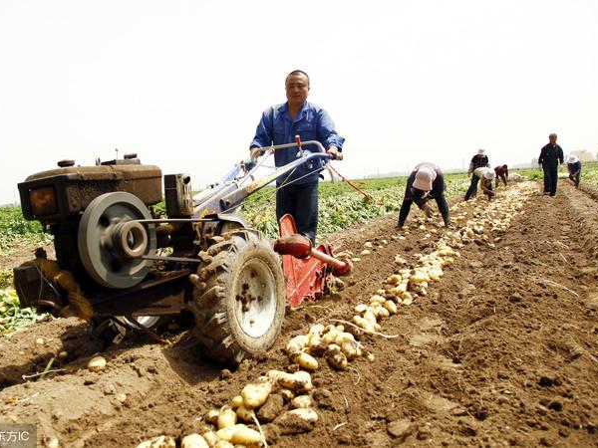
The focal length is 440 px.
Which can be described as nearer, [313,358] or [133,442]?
[133,442]

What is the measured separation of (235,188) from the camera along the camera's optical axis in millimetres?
3586

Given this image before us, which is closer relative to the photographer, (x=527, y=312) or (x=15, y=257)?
(x=527, y=312)

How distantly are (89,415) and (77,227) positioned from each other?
1.05 m

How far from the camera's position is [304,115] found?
4.70 metres

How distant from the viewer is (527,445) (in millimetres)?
1815

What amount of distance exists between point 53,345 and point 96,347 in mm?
444

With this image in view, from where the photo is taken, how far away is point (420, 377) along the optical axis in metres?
2.52

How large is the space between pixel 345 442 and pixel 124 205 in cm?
178

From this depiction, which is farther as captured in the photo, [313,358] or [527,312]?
[527,312]

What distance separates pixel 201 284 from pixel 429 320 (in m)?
2.12

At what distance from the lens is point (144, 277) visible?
2.71m

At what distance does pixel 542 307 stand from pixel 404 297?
3.75 ft

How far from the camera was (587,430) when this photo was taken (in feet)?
6.31

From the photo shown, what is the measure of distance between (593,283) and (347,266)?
8.11 ft

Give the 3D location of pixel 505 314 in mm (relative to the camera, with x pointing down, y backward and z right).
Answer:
(695, -3409, 1593)

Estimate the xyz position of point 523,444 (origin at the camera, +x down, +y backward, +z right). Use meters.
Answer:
(0.91, -1.82, 0.93)

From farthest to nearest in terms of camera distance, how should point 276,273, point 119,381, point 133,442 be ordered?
point 276,273 > point 119,381 > point 133,442

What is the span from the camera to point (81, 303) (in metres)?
2.49

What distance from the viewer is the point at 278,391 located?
2333 mm

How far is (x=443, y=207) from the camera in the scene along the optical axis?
8.74 meters

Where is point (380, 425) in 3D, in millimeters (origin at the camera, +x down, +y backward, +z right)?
(968, -2112, 389)

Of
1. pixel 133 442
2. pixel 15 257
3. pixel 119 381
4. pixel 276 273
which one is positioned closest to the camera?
pixel 133 442
